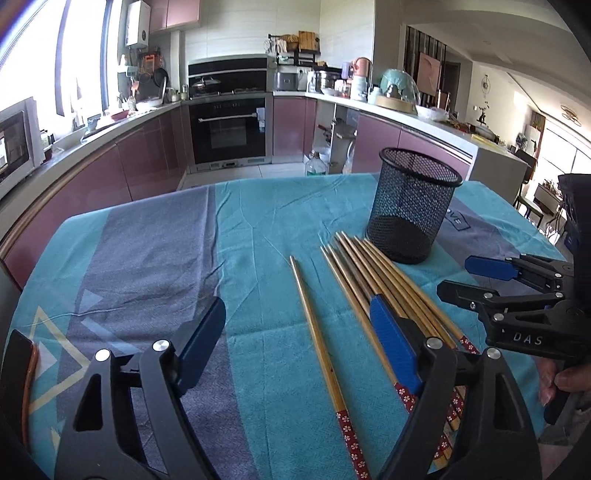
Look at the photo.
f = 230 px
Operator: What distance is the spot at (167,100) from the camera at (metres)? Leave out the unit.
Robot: 1.74
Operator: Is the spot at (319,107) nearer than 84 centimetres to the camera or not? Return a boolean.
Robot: false
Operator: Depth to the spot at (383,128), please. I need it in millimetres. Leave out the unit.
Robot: 1001
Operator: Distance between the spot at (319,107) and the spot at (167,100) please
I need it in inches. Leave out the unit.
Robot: 61
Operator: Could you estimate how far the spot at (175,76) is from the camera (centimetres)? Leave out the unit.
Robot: 177
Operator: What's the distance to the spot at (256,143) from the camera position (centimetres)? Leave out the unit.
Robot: 216
